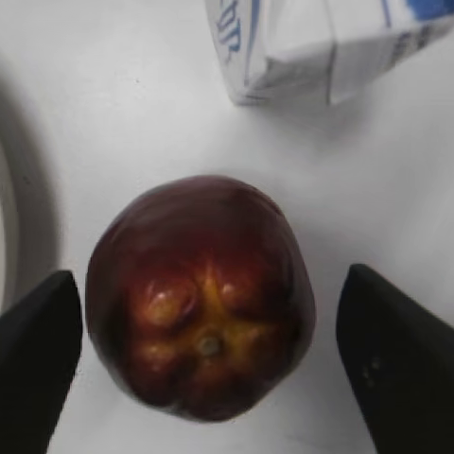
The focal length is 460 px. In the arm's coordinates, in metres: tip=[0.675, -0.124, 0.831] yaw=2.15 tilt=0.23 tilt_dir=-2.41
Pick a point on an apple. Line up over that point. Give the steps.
Apple: pixel (199, 293)
Spot straight below the gripper: (211, 307)
Error right in the picture ≈ -0.002 m
Error up in the picture ≈ 0.015 m
Picture right, in the arm's axes = (cos(yaw), sin(yaw)) = (cos(2.15), sin(2.15)) = (-0.547, 0.837)
Picture up, in the arm's axes = (-sin(yaw), cos(yaw)) = (-0.837, -0.547)
Move = error right · picture right + error up · picture up = -0.002 · (-0.547, 0.837) + 0.015 · (-0.837, -0.547) = (-0.011, -0.010) m
Goal = tip + move = (0.675, -0.124) + (-0.011, -0.010) = (0.664, -0.134) m
Length of the move = √((-0.011)² + (-0.010)²) = 0.015 m
Lined up before moving (within 0.02 m)? 0.015 < 0.02, so yes
